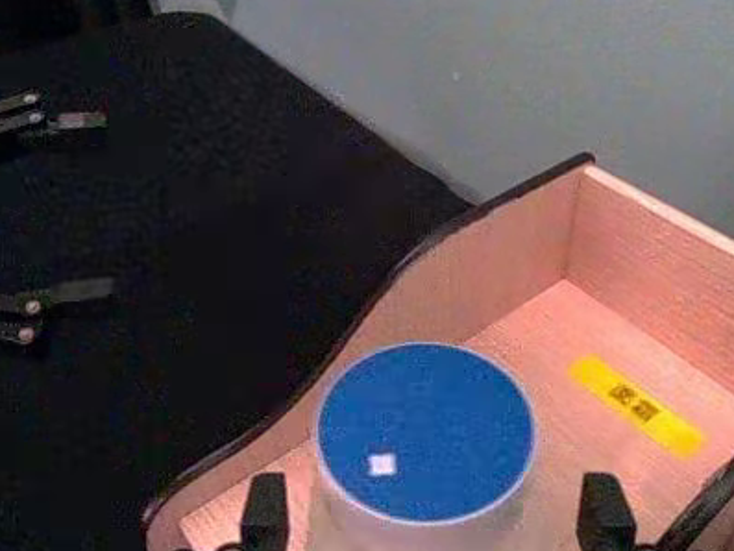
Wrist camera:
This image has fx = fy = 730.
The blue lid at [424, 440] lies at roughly 6.4 inches from the camera.
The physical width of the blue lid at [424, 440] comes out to 1.9 inches.
